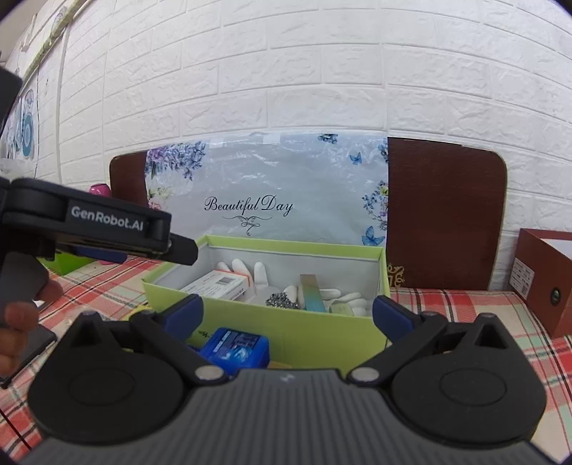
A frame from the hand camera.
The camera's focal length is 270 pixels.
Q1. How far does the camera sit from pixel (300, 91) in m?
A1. Pixel (300, 91) sits about 0.405 m away.

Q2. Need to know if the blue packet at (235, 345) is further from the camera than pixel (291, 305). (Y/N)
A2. N

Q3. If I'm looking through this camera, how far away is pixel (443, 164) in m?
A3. Estimated at 0.350 m.

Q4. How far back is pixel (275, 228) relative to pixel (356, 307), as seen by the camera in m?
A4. Depth difference is 0.121 m.

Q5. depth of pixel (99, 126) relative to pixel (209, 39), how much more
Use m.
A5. About 0.148 m.

